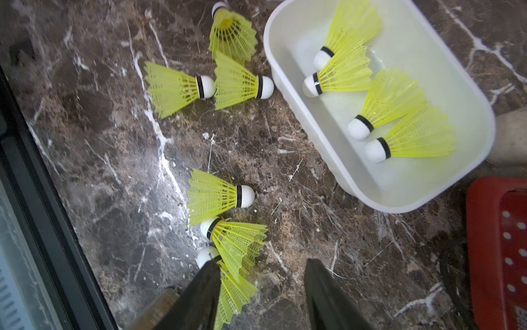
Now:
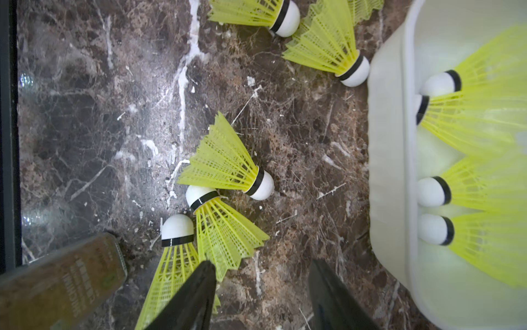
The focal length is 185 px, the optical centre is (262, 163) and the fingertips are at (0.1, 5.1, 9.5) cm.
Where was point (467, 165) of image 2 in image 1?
[369, 96]
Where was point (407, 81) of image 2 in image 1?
[281, 79]
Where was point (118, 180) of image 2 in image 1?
[157, 250]
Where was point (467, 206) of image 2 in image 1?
[387, 121]
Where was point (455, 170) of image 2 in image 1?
[365, 103]
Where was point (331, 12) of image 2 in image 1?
[222, 71]
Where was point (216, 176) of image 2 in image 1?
[209, 207]
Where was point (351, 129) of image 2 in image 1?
[286, 121]
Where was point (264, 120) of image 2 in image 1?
[227, 153]
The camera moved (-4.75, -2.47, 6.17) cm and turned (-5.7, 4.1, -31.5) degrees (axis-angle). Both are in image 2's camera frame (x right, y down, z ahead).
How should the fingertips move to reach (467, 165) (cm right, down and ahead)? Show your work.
Match in image 1: (369, 96)
Lens distortion: small
With the camera's turn undone = (369, 96) rotated by (5.7, -4.1, 31.5) degrees = (378, 141)
Disparity in x = 378 − 467 = -89 px
Pixels from centre = 378 − 262 = 116 px
Depth = (focal length × move right − pixels from centre × move ahead) / disparity = (185 × (-4.75) − 116 × 6.17) / (-89) = (-878.75 − 715.72) / (-89) = -1594.47 / (-89) = 17.9 cm
Right of the camera ≈ 20.0 cm
Down from the camera ≈ 0.2 cm
Offset = (right, down, depth) − fingertips = (20.0, 0.2, 17.9) − (0.1, 5.1, 9.5) = (19.9, -4.9, 8.4) cm
Between the fingers? no
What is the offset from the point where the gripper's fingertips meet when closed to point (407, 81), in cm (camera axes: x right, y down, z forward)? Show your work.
Match in image 1: (281, 79)
Lens distortion: small
With the camera's turn undone = (281, 79) rotated by (5.7, -4.1, 31.5) degrees = (316, 78)
Disparity in x = 316 − 407 = -91 px
Pixels from centre = 316 − 262 = 54 px
Depth = (focal length × move right − pixels from centre × move ahead) / disparity = (185 × (-4.75) − 54 × 6.17) / (-91) = (-878.75 − 333.18) / (-91) = -1211.93 / (-91) = 13.3 cm
Right of the camera ≈ 10.5 cm
Down from the camera ≈ -5.5 cm
Offset = (right, down, depth) − fingertips = (10.5, -5.5, 13.3) − (0.1, 5.1, 9.5) = (10.4, -10.6, 3.8) cm
Between the fingers? no
